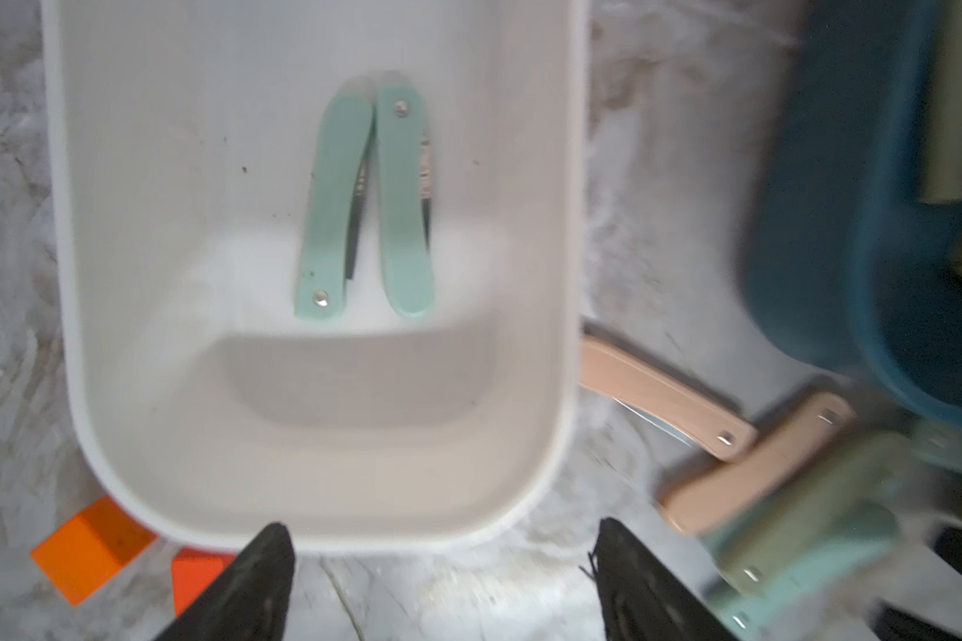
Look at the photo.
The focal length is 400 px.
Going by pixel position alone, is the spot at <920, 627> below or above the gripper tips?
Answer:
below
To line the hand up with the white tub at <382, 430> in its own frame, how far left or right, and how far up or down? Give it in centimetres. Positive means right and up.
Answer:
-3.0, -4.6
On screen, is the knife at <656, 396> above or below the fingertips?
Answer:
above
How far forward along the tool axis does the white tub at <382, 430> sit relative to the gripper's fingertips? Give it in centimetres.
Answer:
8.6
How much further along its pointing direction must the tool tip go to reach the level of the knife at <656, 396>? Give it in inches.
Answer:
3.3
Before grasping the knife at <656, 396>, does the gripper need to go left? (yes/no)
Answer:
no
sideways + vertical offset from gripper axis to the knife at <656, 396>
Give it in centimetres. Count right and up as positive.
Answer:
9.8, -2.5
